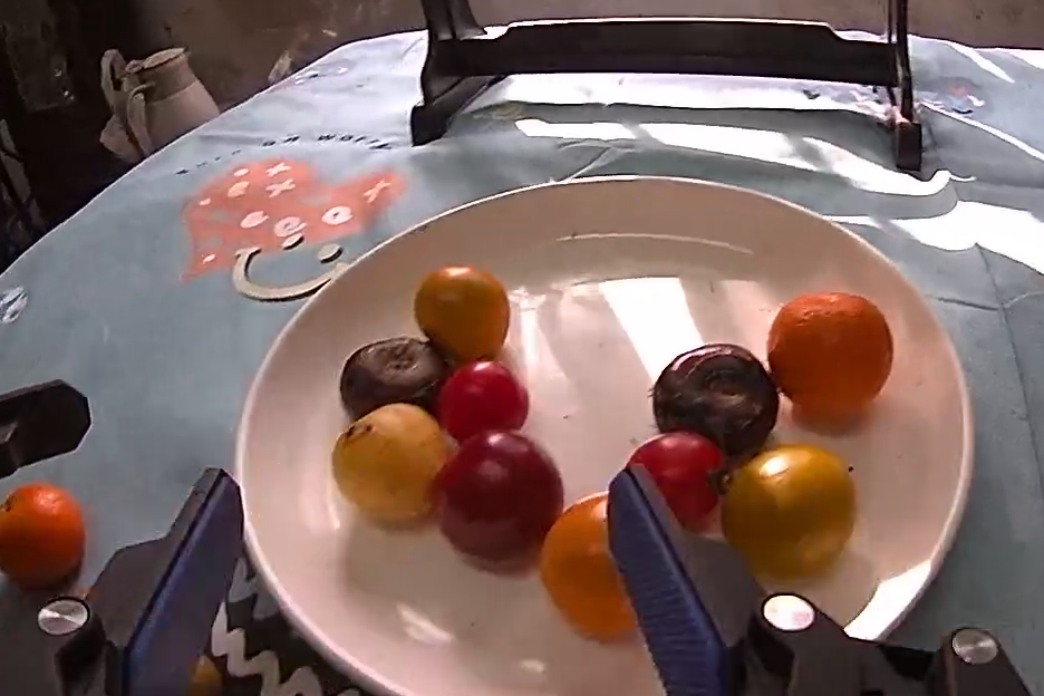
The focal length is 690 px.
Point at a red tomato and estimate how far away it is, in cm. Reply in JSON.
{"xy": [479, 399], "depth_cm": 22.6}
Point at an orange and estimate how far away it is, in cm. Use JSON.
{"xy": [825, 344], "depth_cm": 19.4}
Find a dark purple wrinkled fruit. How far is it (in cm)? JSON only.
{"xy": [719, 394], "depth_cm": 20.7}
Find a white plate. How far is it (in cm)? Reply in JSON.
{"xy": [620, 278], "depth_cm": 30.3}
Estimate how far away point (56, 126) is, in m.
1.59
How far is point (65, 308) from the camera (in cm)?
39.7
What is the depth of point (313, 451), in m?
0.25
